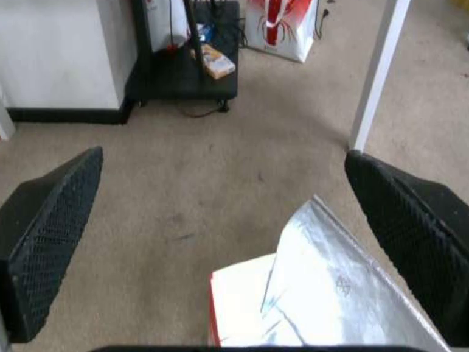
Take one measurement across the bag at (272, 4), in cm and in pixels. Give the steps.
Real span: about 28.5 cm
Edges: (247, 2), (317, 8)
Span in the image = sqrt((317 - 247)^2 + (8 - 2)^2) = 70 px
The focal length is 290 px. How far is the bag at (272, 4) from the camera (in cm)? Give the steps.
Depth = focal length * real span / span in the image = 290 * 28.5 / 70 = 118.1 cm
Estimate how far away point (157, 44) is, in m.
1.12
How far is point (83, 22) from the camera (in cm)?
89.0
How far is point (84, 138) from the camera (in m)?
1.03
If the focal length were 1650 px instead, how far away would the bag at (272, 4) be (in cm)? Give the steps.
Depth = focal length * real span / span in the image = 1650 * 28.5 / 70 = 671.8 cm
